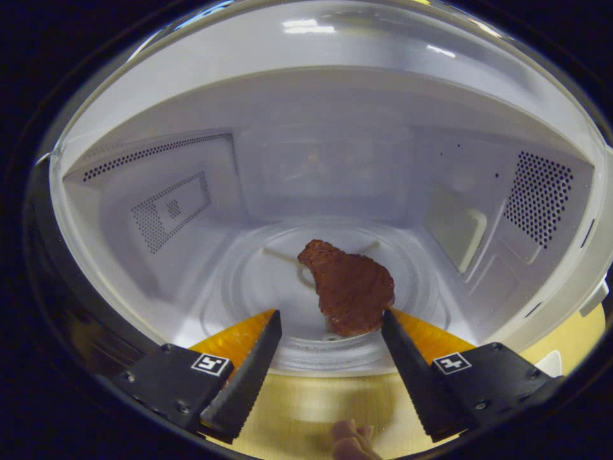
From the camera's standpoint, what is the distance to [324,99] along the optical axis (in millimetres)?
247

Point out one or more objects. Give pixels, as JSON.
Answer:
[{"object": "food", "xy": [350, 295]}]

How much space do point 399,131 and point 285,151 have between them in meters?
0.184

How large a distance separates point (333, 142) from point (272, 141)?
9.8 centimetres

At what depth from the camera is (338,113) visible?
10.20 inches

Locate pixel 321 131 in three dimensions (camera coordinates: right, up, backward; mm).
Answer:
(20, 171, -282)

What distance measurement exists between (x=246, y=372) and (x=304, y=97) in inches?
13.76

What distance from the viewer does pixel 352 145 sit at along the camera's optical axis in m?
0.288

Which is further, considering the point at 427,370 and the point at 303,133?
the point at 303,133

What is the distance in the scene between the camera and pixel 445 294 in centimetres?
18.5

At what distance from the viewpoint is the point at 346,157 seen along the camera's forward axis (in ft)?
0.992

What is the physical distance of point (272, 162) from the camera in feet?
1.056

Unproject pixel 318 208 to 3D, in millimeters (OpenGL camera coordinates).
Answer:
(22, 43, -363)

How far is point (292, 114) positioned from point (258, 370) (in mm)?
340

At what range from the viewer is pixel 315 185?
0.339m

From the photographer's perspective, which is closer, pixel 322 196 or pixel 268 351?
pixel 268 351

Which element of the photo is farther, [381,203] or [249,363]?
[381,203]

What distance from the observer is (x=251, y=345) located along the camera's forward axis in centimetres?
9.4
